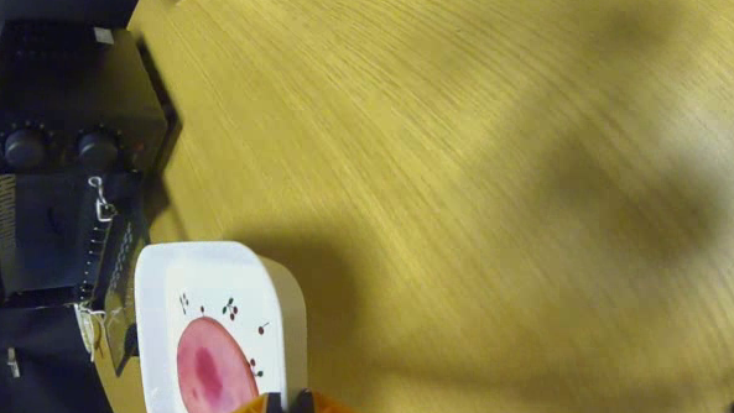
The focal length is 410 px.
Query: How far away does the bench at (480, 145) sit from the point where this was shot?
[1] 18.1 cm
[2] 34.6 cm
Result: 1
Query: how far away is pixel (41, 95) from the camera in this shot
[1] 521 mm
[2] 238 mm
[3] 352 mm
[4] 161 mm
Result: 2
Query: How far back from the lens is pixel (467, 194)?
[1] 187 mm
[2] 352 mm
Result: 1
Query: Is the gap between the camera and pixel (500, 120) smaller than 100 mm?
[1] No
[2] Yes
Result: 1
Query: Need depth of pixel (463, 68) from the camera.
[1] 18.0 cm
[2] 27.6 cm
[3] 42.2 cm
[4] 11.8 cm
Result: 1
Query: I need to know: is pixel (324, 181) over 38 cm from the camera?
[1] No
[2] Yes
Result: 1
